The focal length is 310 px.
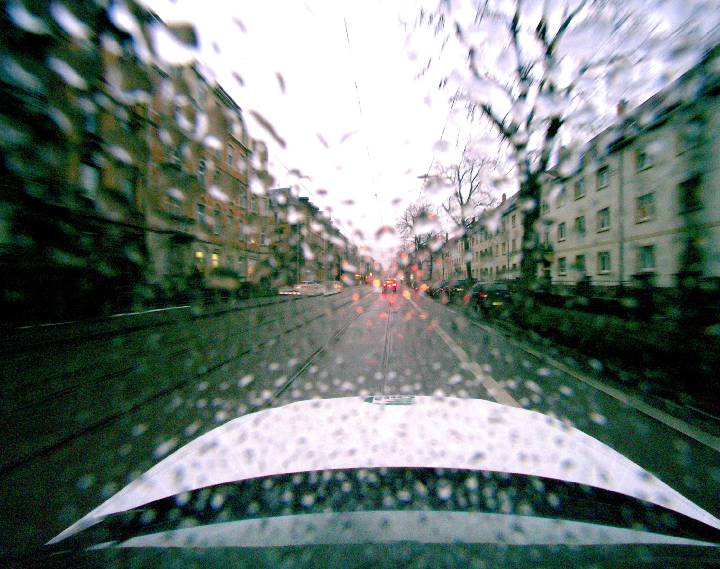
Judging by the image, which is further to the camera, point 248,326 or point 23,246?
point 23,246

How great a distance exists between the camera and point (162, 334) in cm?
951

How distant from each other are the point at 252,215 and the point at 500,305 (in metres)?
33.0

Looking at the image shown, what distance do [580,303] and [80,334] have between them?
1851 cm

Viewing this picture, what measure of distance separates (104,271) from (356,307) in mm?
10728

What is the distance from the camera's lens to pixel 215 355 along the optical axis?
264 inches

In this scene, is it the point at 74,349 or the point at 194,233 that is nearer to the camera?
the point at 74,349

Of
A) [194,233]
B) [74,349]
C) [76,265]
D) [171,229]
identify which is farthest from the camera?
[194,233]

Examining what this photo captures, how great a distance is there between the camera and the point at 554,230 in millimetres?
27041

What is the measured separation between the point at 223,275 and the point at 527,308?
2032cm

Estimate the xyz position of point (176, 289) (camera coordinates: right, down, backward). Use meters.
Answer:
(-10.07, 0.22, -18.29)

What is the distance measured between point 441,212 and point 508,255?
65.5 ft

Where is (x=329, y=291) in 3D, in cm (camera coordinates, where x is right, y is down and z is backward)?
(-305, 77, -3430)

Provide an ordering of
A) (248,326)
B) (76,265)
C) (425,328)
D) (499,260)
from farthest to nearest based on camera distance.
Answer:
1. (499,260)
2. (76,265)
3. (248,326)
4. (425,328)

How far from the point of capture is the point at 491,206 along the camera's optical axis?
17.2 metres

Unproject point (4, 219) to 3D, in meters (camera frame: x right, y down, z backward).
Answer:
(-13.73, -2.54, -13.39)

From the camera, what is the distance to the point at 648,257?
1691cm

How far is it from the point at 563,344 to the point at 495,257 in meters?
40.3

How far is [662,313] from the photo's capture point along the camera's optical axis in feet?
39.1

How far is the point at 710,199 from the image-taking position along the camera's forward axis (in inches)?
514

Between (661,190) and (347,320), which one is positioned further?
(661,190)

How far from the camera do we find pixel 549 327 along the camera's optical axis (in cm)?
757

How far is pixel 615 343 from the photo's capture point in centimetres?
537
